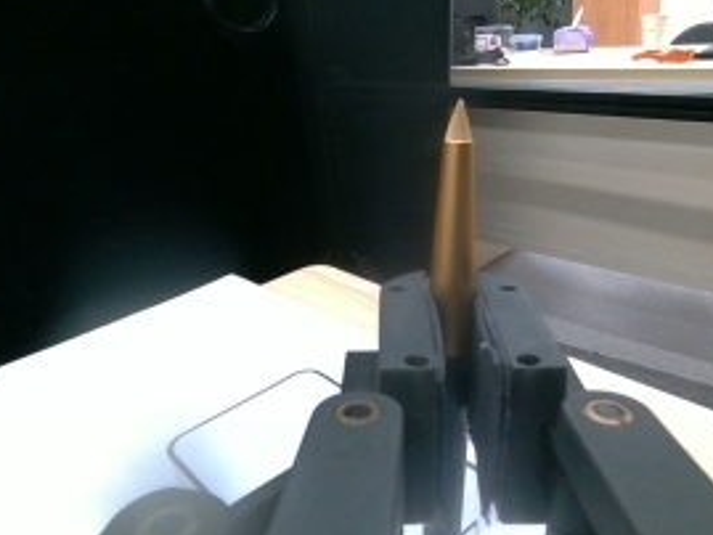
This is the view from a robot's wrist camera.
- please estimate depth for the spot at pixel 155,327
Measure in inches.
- 19 inches
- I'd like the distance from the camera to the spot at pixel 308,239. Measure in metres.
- 1.63 metres
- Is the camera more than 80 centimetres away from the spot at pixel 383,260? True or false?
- True
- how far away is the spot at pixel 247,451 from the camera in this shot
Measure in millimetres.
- 200 millimetres
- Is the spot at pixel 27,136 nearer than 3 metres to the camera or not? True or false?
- True
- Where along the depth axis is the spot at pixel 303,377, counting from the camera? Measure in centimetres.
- 22 centimetres
